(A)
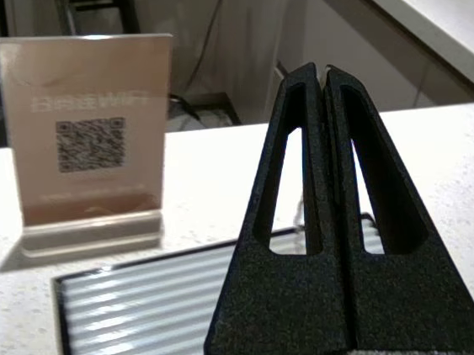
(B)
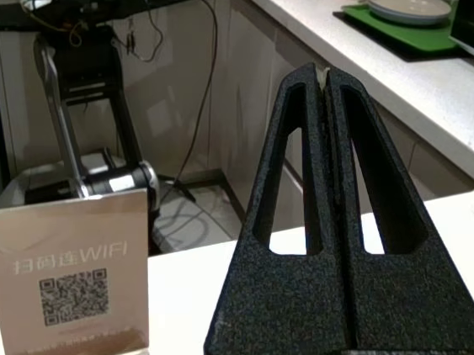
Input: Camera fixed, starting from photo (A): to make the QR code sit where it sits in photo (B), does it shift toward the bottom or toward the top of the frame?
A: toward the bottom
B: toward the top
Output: A
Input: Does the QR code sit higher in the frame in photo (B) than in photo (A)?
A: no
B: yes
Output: A
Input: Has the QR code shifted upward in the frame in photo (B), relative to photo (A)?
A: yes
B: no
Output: B
